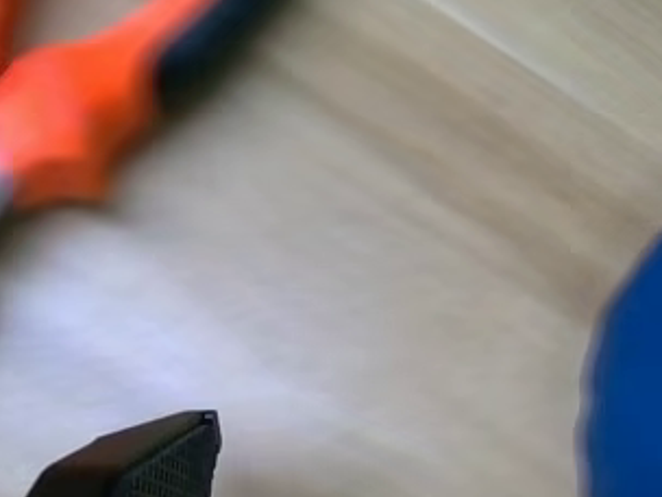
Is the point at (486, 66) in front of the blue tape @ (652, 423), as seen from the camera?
No

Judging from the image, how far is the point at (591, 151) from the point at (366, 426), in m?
approx 0.068 m

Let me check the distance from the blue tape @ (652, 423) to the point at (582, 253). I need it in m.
Estimated: 0.033 m.

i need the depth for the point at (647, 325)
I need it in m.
Its depth is about 0.151 m.

